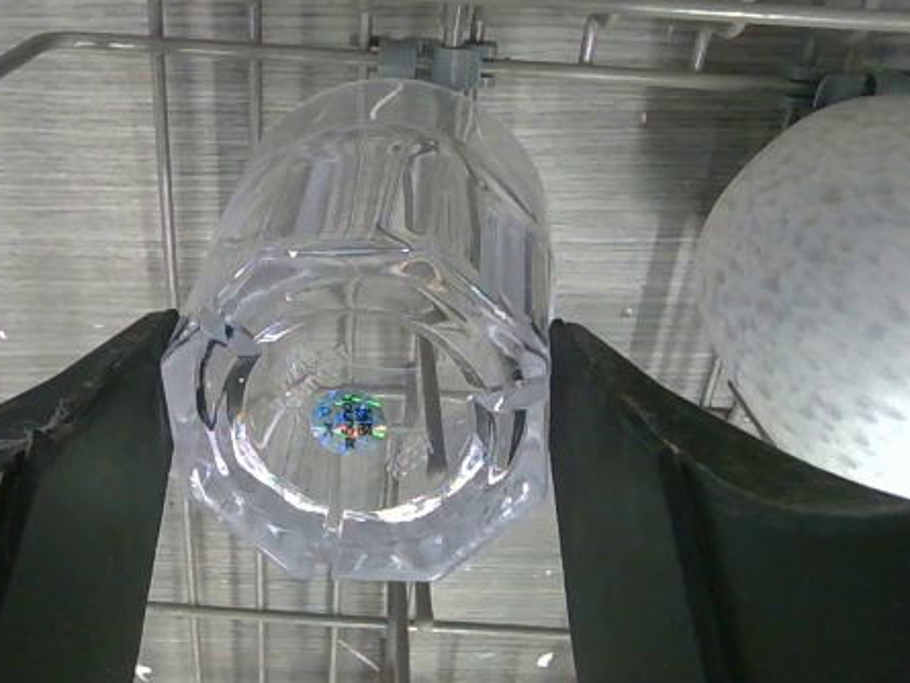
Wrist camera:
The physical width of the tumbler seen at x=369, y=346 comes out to 6.2 cm.
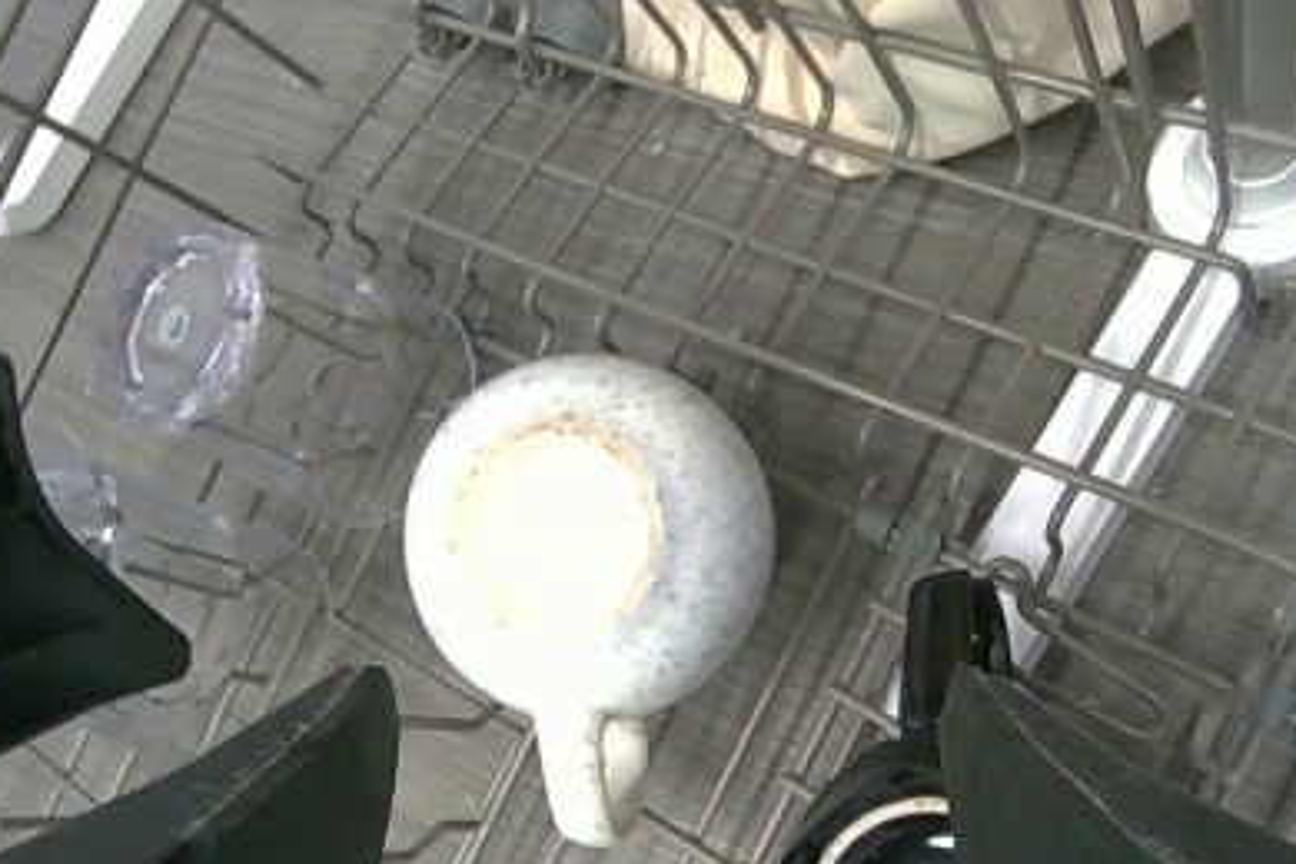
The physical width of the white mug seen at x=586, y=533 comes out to 9.0 cm.
